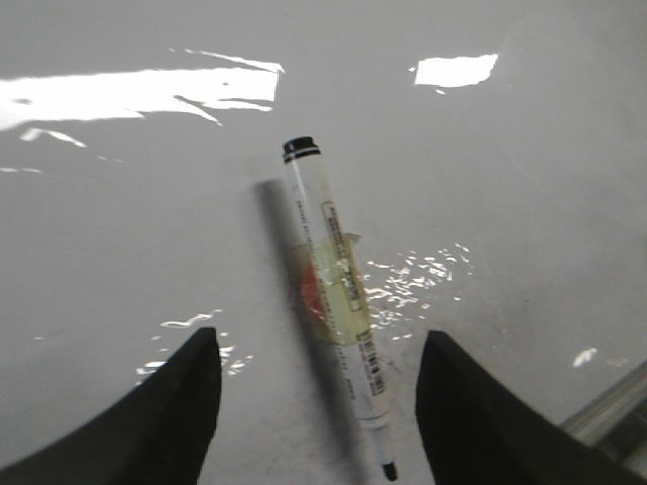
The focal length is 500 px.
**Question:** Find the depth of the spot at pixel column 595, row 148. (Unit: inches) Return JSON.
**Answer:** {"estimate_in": 14.9}

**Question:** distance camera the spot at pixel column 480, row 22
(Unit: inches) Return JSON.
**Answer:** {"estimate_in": 13.0}

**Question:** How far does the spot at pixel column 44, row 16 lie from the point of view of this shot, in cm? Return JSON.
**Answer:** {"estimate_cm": 17.9}

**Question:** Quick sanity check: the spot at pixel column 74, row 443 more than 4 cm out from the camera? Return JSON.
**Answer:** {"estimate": true}

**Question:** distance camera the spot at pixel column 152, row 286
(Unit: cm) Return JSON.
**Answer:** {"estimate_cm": 17.8}

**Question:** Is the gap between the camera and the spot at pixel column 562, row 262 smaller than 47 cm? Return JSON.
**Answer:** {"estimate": true}

